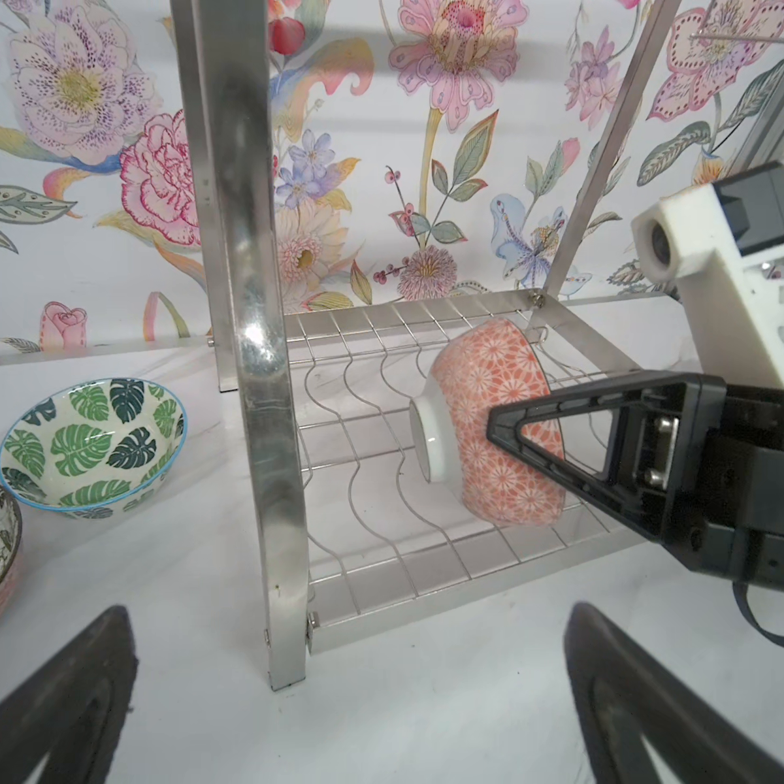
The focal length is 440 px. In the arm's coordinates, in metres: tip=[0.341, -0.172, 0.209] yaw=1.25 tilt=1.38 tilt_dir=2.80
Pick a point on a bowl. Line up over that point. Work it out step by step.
Bowl: at (483, 379)
Going straight down, the gripper lands: below the image
Gap right in the image ≈ 0.066 m
Gap up in the image ≈ 0.122 m
Image right, in the arm's axes = (cos(yaw), sin(yaw)) = (cos(1.25), sin(1.25)) = (0.315, 0.949)
Image up, in the arm's axes = (-sin(yaw), cos(yaw)) = (-0.949, 0.315)
Move = gap right × image right + gap up × image up = 0.066 × (0.315, 0.949) + 0.122 × (-0.949, 0.315) = (-0.095, 0.101) m
Target = tip + move = (0.341, -0.172) + (-0.095, 0.101) = (0.246, -0.071) m
Distance to move = √((-0.095)² + 0.101²) = 0.139 m
Lined up to begin with (within 0.02 m)? 0.139 ≥ 0.02, so no
